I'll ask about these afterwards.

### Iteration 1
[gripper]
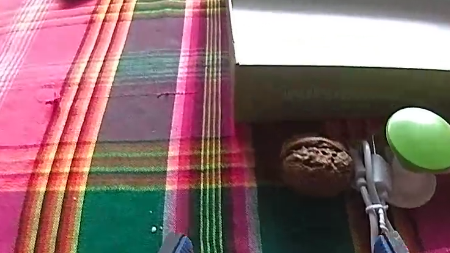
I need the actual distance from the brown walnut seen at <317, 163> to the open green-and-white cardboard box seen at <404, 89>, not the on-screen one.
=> About 6.7 cm.

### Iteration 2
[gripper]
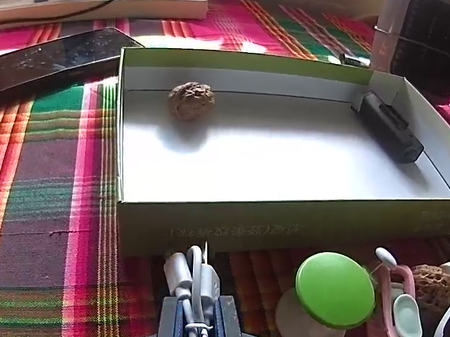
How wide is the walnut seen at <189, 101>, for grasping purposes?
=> About 2.9 cm.
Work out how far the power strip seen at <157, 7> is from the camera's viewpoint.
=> About 36.6 cm.
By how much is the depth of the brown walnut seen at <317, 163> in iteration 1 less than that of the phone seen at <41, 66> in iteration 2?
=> 11.1 cm.
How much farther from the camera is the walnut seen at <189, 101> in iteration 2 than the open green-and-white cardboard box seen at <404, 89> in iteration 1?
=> 4.1 cm.
